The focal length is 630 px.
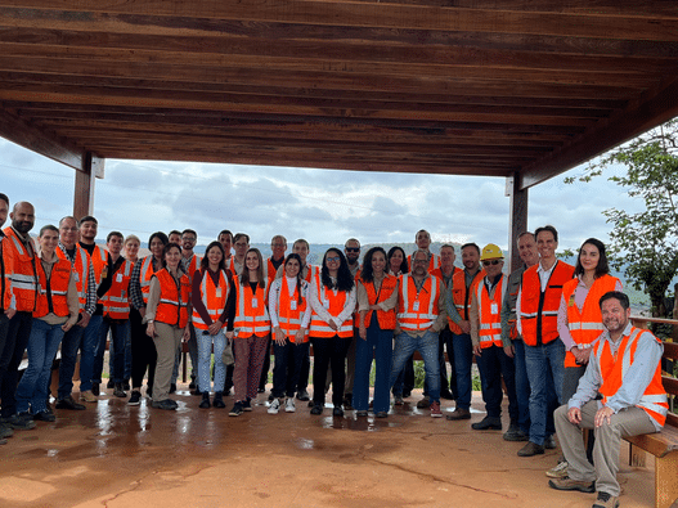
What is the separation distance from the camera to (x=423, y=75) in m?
5.32

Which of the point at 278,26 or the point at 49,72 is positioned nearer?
the point at 278,26

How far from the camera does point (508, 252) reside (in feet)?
30.8

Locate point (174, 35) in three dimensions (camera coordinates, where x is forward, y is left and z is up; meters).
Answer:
(4.58, 1.20, 1.59)

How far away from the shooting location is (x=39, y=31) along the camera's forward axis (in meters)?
4.80

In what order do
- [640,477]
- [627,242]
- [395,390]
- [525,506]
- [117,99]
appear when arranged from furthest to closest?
[627,242]
[395,390]
[117,99]
[640,477]
[525,506]

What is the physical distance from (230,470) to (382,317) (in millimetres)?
2578

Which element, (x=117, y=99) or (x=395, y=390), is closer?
(x=117, y=99)

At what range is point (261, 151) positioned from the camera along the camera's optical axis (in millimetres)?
8349

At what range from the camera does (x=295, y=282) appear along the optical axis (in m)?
6.86

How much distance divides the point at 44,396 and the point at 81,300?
102 centimetres

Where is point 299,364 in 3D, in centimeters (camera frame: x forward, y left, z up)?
(701, 44, -123)

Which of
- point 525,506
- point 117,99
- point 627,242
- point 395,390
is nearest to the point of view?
point 525,506

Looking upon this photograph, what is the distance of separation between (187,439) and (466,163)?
5.35 m

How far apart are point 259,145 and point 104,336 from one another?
298 cm

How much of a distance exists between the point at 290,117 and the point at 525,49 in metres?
3.06

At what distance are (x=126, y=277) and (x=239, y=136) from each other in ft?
7.13

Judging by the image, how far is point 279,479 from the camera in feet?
15.0

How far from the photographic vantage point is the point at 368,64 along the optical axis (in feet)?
17.0

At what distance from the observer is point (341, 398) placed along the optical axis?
683 centimetres

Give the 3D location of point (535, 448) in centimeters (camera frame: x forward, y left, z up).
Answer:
(550, -172, -170)

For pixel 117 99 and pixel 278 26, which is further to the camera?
pixel 117 99

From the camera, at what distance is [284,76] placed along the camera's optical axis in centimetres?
555
